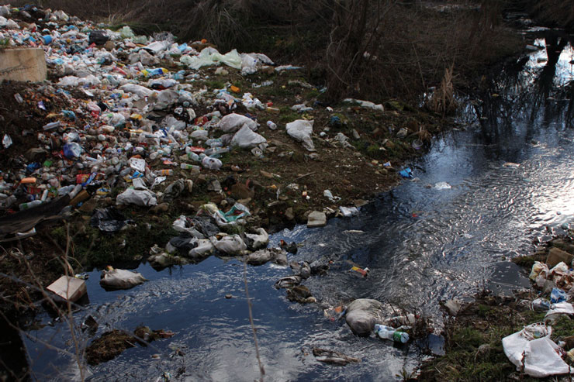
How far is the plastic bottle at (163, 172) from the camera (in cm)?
494.1
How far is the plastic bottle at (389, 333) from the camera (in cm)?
309.8
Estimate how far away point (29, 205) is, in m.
4.363
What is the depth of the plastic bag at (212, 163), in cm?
519.9
